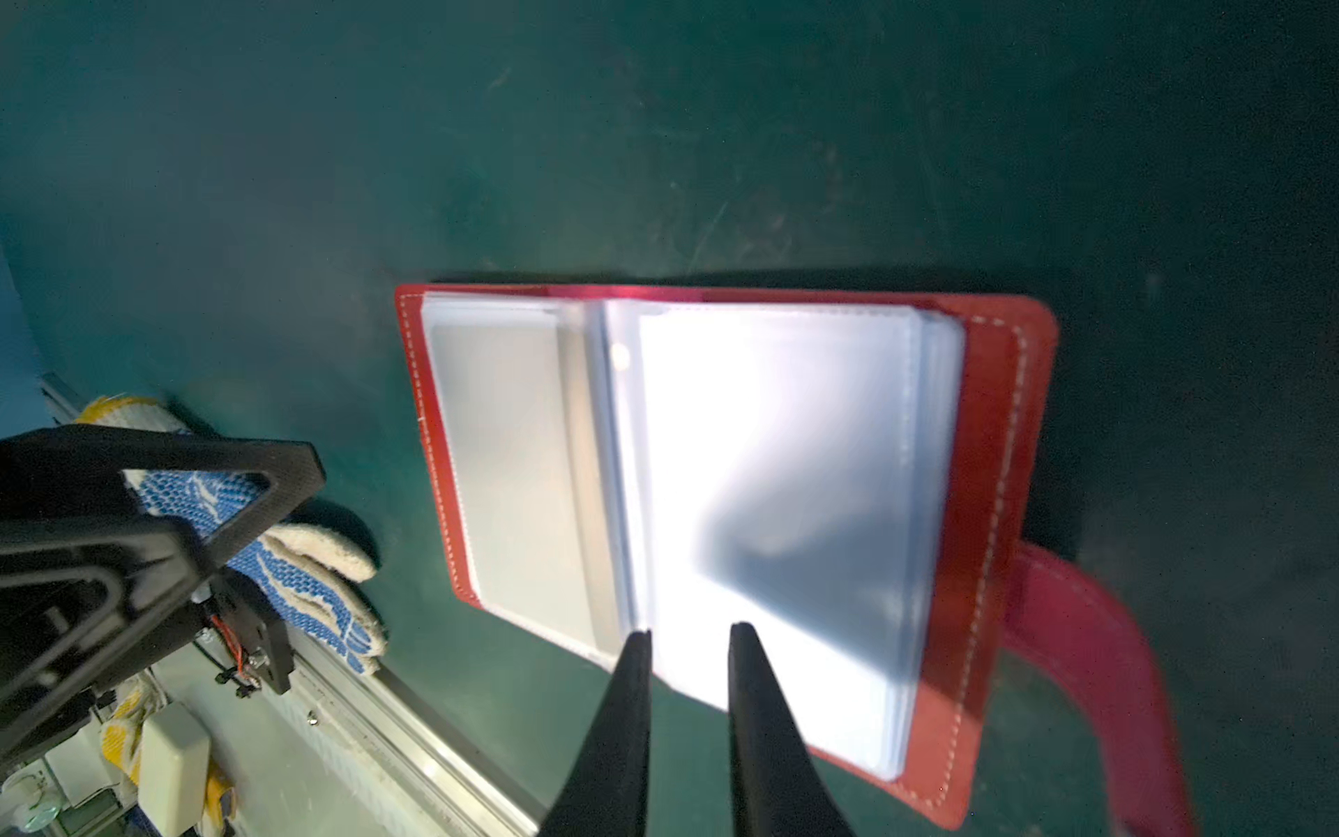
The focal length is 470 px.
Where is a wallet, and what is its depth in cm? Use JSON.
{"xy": [704, 460], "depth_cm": 10.2}
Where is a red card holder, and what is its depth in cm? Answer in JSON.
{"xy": [1006, 323], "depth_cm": 7.3}
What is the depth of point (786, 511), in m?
0.096
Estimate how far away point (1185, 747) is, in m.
0.081
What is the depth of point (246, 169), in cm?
17.2
